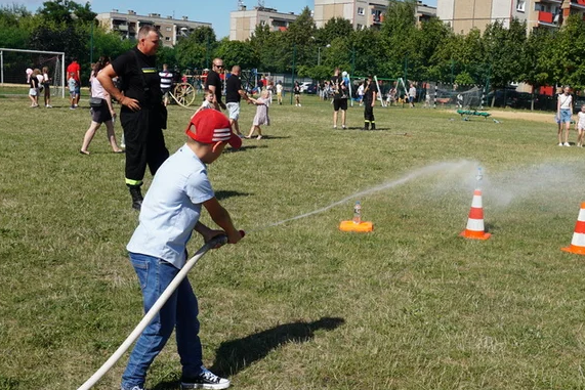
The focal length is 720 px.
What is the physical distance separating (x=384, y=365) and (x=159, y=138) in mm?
5558

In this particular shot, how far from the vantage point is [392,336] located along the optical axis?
583 centimetres

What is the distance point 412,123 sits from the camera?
33.8 meters

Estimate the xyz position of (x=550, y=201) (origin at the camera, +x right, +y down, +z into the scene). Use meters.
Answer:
(4.72, 0.11, 12.76)

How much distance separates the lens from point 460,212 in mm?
11150

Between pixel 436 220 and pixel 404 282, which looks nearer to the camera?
pixel 404 282

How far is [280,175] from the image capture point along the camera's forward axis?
46.8 feet

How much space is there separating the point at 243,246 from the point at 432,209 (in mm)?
3959

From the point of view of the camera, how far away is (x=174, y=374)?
5189 mm

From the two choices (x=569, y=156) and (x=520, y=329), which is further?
(x=569, y=156)

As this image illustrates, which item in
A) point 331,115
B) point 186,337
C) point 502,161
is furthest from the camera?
point 331,115

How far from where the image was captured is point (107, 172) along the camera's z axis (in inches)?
540

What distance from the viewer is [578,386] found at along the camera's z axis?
4902mm

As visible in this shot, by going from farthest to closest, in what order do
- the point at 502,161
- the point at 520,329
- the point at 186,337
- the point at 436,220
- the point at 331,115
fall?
the point at 331,115
the point at 502,161
the point at 436,220
the point at 520,329
the point at 186,337

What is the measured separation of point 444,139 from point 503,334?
63.9 ft

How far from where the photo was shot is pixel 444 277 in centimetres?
755

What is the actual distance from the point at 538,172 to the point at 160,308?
14579 millimetres

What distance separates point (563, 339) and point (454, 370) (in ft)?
4.14

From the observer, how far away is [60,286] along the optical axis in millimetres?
6936

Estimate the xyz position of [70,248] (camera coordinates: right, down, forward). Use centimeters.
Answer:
(-247, 60, 825)

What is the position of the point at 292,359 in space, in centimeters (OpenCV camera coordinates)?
(1, 124, 539)

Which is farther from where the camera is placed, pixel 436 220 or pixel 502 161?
pixel 502 161

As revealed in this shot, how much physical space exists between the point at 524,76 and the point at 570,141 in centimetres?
4309
